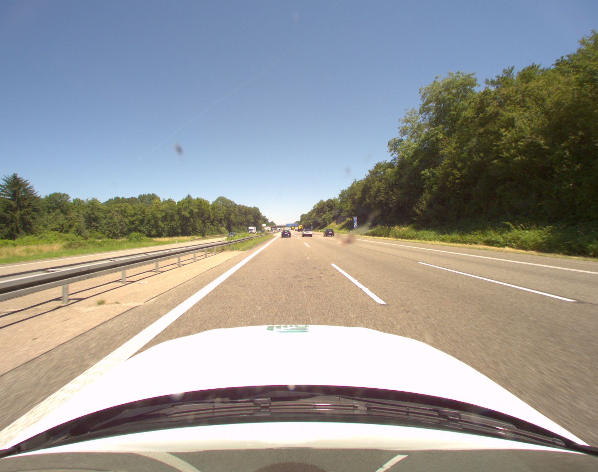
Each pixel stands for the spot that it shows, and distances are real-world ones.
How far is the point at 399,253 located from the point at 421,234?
16.6m

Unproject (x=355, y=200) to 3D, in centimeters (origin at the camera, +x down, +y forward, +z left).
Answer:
(-1037, 7688, -1613)

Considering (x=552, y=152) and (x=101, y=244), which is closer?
(x=552, y=152)

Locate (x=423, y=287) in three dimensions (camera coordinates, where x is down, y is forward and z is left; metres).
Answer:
(1.25, 6.76, -3.09)

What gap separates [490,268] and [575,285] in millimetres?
2770

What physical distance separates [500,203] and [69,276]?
98.0 ft

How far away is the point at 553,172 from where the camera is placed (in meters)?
19.6

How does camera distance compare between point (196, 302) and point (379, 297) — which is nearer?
point (196, 302)

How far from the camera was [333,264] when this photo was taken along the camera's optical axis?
11.1 metres

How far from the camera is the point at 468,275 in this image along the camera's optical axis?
8279 mm

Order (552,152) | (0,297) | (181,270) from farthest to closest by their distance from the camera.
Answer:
(552,152)
(181,270)
(0,297)

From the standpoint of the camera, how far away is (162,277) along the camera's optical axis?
8428 millimetres

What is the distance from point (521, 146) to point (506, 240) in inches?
285

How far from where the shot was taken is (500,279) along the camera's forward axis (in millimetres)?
7670

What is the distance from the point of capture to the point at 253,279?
25.8 feet

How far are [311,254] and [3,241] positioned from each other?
200 feet

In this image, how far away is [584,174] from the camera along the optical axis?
16449 millimetres

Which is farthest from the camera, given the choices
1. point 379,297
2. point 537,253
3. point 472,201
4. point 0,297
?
point 472,201

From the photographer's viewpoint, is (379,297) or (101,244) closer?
(379,297)

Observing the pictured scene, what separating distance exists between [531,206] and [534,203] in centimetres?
48

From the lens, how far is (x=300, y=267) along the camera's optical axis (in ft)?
33.7

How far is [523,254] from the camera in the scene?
13809 mm

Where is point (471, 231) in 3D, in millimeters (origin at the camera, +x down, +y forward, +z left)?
(-416, 22779, -14405)
